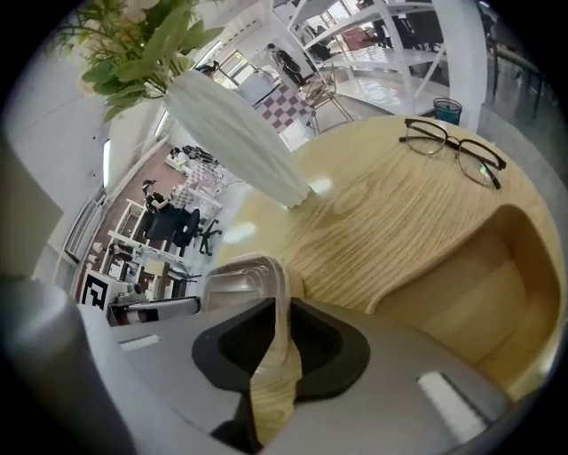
The distance from the camera to the spot at (303, 204) is 0.20 meters.
Relative to the camera, the spot at (180, 286) sits at a depth of 1.50 meters.
Depth comparison of the spot at (160, 214) and the spot at (180, 202): the farther is the spot at (180, 202).
Of the spot at (339, 144) and the spot at (341, 115), the lower depth value goes to the spot at (339, 144).
